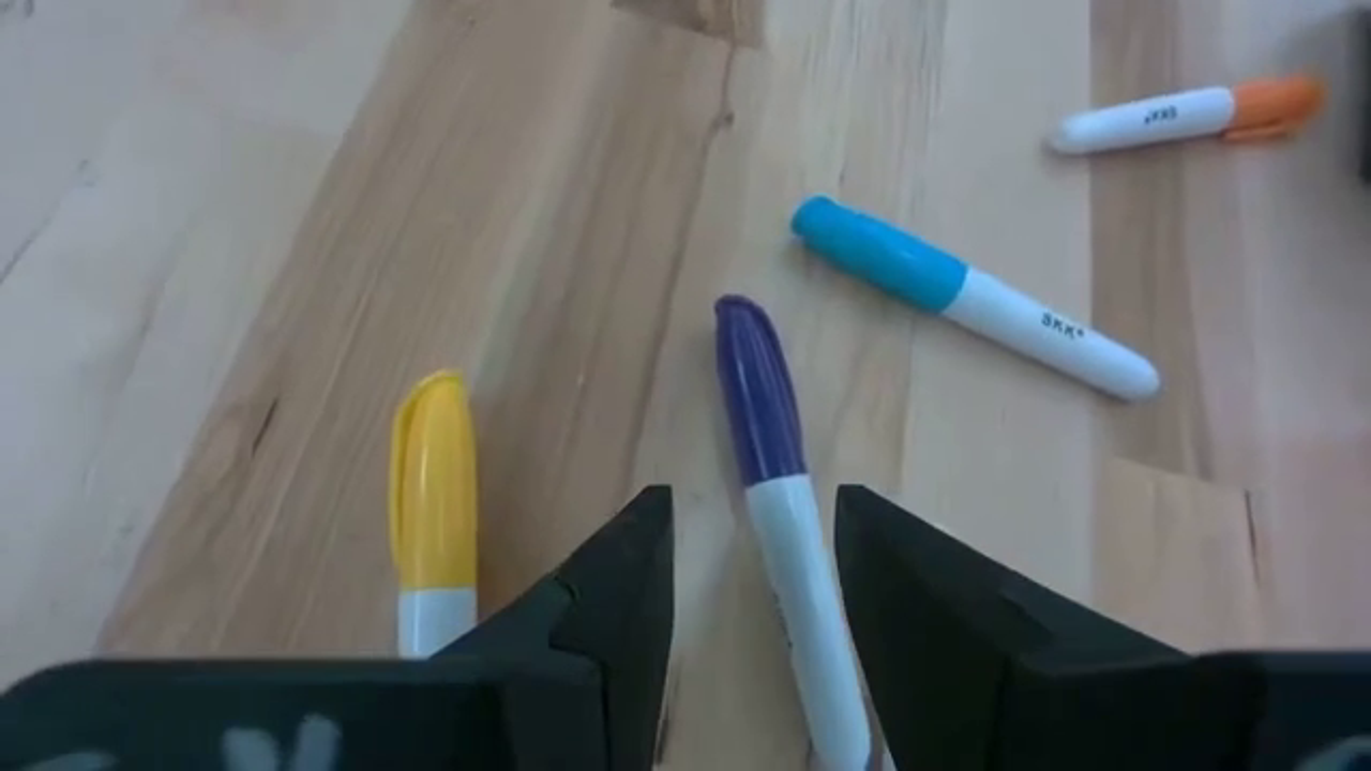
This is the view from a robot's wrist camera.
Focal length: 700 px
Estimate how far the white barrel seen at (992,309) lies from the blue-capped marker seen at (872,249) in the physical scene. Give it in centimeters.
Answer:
~2.9 cm
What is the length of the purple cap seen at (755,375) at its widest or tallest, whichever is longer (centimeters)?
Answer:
~3.7 cm
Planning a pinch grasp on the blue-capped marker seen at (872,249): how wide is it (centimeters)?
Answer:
~1.2 cm
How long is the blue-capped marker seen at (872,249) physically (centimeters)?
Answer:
~9.0 cm
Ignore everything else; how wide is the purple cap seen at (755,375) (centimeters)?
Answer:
~1.3 cm
